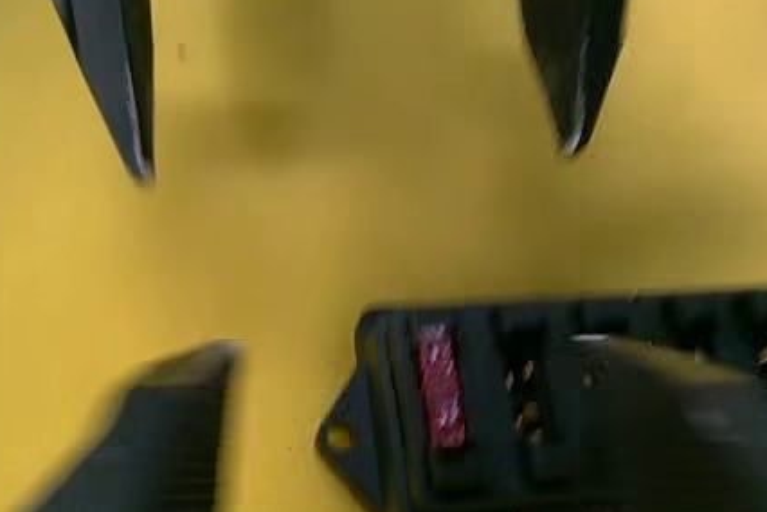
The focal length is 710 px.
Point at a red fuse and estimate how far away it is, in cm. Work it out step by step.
Pixel: (434, 339)
Opposite edges: (430, 325), (450, 449)
Size in the image = sqrt((450 - 430)^2 + (449 - 325)^2) = 126 px
True size ≈ 2.3 cm
Depth = focal length * true size / size in the image = 710 * 2.3 / 126 = 13.0 cm
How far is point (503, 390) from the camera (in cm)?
12.5
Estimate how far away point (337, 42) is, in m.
0.17
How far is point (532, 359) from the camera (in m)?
0.13
